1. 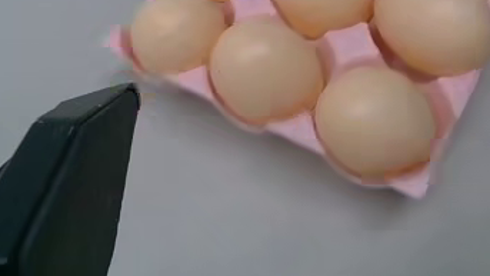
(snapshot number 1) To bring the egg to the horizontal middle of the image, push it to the left.
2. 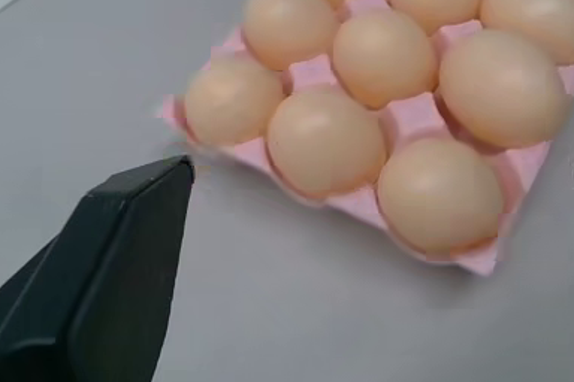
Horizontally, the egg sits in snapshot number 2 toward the right.
